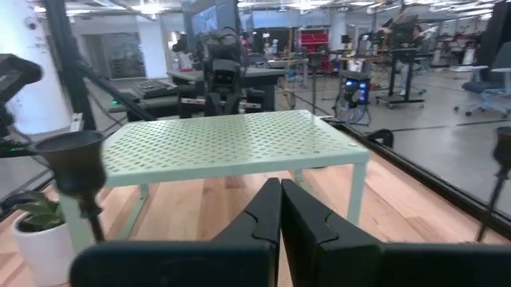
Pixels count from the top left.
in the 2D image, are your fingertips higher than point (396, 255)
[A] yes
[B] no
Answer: A
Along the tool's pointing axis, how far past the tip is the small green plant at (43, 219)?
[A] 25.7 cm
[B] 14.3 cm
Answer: B
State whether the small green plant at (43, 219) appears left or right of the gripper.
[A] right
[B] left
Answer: B
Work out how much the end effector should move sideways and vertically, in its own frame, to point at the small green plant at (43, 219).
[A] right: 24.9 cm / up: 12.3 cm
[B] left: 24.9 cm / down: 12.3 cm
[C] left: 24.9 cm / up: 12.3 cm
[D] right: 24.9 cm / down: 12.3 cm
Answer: B
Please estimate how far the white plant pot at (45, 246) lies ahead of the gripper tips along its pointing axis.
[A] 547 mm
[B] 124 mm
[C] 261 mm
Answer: B
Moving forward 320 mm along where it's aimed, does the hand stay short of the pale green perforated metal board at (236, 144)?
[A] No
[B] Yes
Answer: A
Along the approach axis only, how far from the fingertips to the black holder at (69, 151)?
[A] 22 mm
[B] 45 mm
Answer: A
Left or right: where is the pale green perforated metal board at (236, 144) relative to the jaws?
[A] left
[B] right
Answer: A
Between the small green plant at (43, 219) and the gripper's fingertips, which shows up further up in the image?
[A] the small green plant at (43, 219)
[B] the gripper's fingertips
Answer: B
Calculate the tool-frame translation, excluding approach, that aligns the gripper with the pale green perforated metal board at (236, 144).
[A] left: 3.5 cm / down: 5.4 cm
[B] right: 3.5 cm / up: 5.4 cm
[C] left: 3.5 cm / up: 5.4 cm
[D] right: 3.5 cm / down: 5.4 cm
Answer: A
